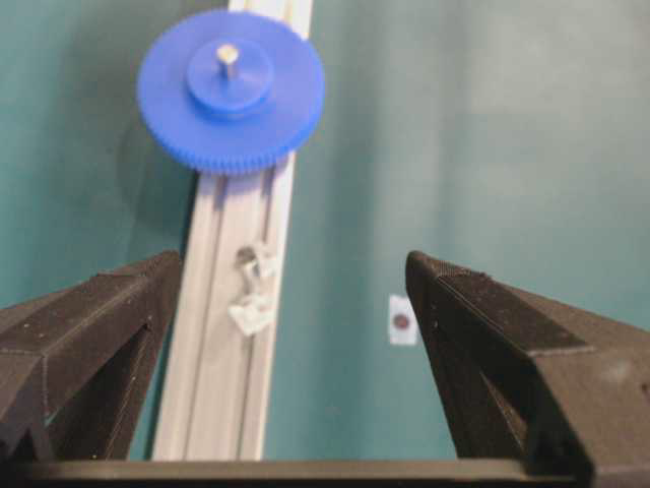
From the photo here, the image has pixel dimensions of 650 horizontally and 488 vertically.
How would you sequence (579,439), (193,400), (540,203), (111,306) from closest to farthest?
(579,439) < (111,306) < (193,400) < (540,203)

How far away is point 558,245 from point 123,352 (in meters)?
0.36

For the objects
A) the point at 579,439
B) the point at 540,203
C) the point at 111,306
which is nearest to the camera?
the point at 579,439

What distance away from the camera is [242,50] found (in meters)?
0.41

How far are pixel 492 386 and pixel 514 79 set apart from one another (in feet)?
1.37

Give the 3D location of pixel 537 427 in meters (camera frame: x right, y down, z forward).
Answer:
(0.034, 0.028, 0.097)

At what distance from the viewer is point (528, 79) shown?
19.88 inches

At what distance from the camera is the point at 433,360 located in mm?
146

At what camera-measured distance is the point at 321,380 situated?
39.1 centimetres

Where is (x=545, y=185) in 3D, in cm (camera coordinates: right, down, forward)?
(16.5, -3.8, 45.7)

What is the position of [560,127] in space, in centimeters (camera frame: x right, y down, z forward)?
(18.5, -8.4, 48.5)

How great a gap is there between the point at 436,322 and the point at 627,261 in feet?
1.12

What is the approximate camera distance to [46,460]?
0.303ft

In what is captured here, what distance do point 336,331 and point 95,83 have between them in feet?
0.85

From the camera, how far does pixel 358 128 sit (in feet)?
1.55

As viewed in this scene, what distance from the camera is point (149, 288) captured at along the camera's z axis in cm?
13.6

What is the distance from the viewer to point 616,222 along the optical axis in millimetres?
446

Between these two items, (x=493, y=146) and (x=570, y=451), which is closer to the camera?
(x=570, y=451)

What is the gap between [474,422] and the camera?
12.8cm

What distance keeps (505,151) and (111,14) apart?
12.77 inches

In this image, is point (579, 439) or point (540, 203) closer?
point (579, 439)
